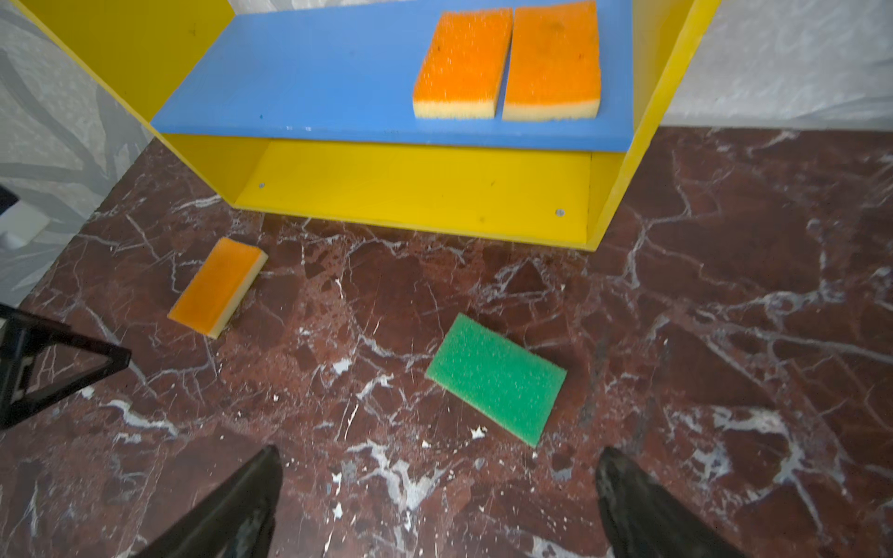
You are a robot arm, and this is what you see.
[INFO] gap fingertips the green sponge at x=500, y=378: 8.1 inches
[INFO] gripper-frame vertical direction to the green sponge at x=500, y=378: down
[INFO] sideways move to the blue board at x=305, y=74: left: 5.7 inches
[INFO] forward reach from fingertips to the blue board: 13.2 inches
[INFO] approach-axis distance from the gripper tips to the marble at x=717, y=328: 7.4 inches
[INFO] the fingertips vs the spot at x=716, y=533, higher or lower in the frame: higher
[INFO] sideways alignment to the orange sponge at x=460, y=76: right: 0.7 inches
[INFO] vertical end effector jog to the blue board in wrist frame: up: 4.8 inches
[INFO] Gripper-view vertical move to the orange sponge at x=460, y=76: up
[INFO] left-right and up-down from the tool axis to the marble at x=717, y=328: right: 10.4 inches, down: 3.2 inches
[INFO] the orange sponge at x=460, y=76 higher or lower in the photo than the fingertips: higher
